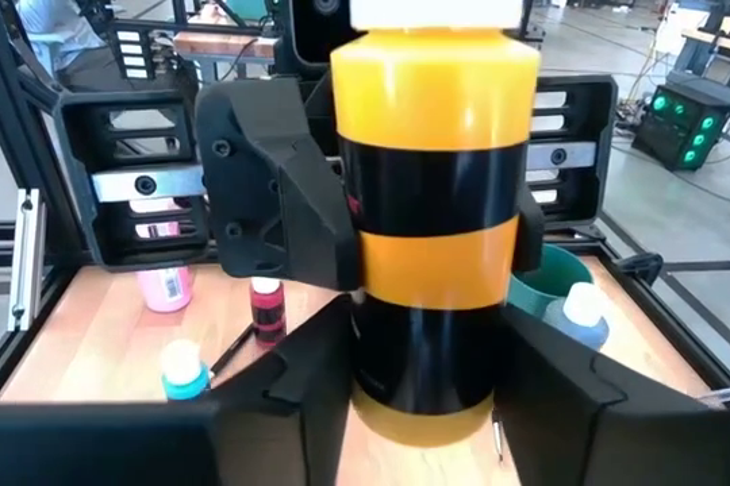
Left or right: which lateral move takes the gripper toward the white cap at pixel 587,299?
Right.
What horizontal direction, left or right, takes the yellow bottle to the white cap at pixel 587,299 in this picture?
Right.
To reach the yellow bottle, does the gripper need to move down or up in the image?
Up.
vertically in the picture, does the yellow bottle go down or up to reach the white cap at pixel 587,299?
Down.
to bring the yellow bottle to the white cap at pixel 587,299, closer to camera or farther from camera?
Farther.
